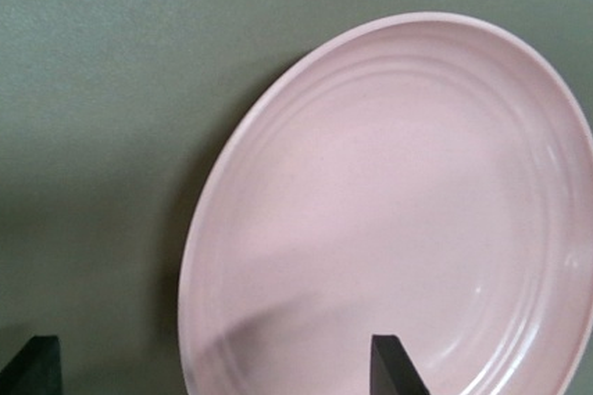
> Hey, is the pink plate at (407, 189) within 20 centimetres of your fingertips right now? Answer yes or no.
Yes.
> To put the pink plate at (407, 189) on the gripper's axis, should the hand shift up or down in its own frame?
Up.
